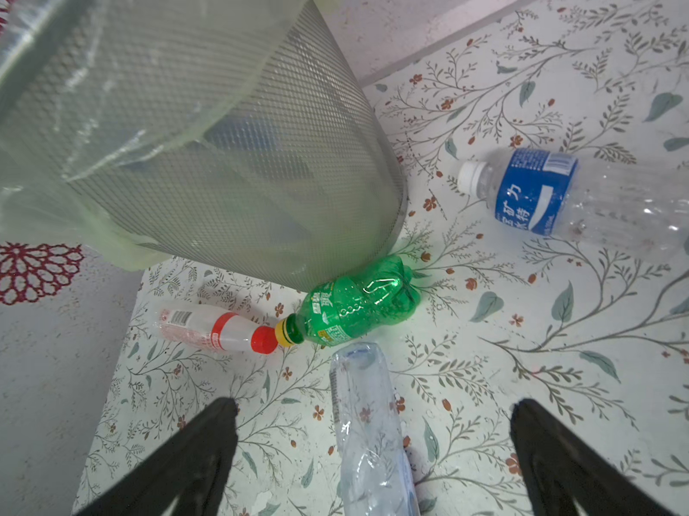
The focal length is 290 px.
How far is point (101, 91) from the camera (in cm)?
11.4
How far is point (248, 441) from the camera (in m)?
0.345
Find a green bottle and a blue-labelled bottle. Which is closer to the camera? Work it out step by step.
Green bottle: pixel (366, 299), depth ~ 27.5 cm
Blue-labelled bottle: pixel (625, 207), depth ~ 19.4 cm
Comparison: 19.4 < 27.5
Answer: blue-labelled bottle
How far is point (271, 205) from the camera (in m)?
0.216
